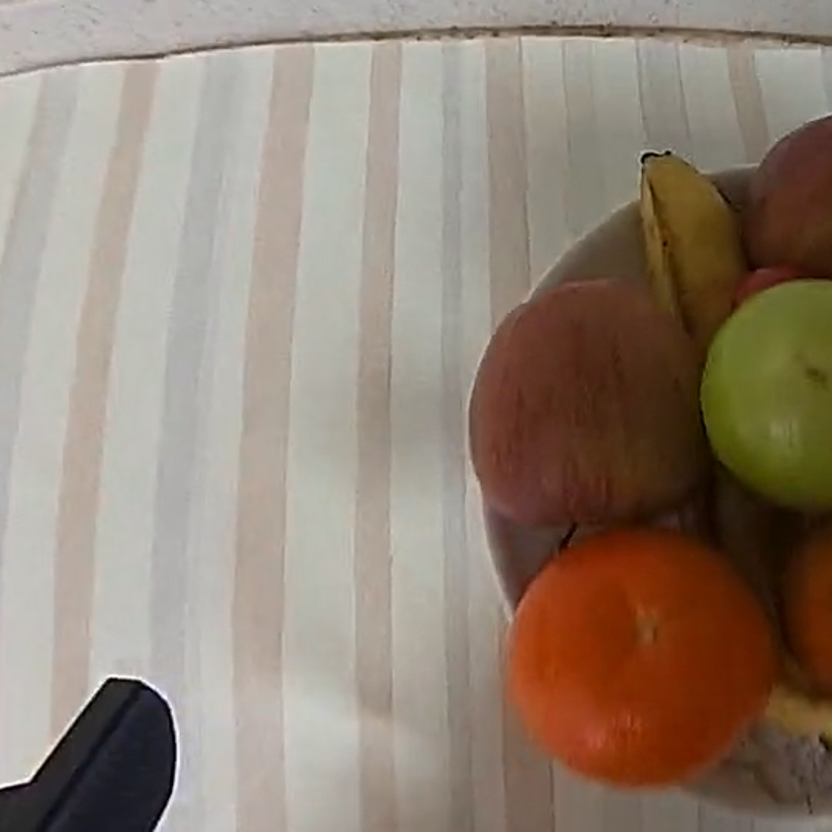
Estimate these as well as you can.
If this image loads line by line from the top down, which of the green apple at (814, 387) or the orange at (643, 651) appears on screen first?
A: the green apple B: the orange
A

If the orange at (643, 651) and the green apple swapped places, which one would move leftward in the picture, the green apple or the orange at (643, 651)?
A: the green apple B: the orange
A

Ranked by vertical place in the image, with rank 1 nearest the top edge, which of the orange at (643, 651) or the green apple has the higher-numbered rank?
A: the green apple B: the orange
B

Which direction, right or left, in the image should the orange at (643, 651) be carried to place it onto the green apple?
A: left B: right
B

